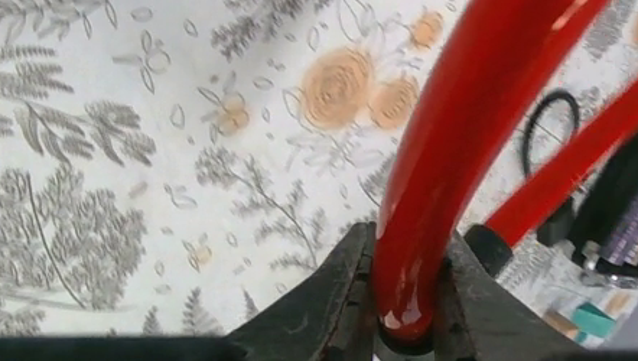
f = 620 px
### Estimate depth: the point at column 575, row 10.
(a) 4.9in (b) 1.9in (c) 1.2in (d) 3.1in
(d) 3.1in

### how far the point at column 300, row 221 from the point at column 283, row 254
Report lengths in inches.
0.8in

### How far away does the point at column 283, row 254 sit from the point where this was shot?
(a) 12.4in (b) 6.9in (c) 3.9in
(a) 12.4in

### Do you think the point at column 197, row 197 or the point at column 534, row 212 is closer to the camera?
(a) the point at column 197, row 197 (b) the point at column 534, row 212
(b) the point at column 534, row 212

